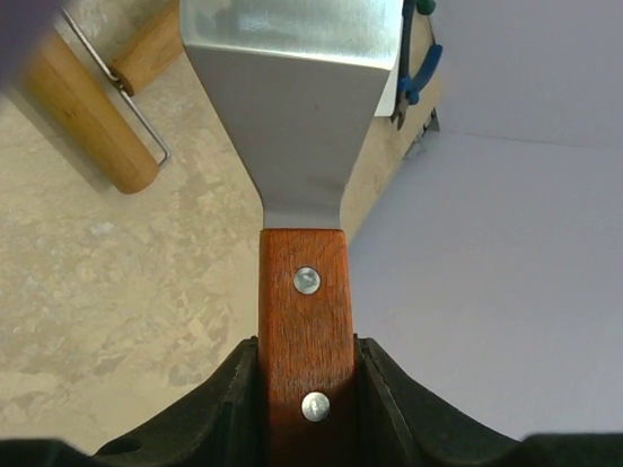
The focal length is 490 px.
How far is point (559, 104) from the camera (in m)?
0.62
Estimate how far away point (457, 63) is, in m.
0.65
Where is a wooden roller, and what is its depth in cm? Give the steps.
Location: (59, 81)
Endpoints: (36, 52), (141, 188)
Size in the image = sqrt((141 - 36)^2 + (188 - 52)^2) = 172 px
Physical size: about 8.9 cm
Depth = focal length * physical size / size in the image = 490 * 8.9 / 172 = 25.4 cm
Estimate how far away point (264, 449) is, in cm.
10.8
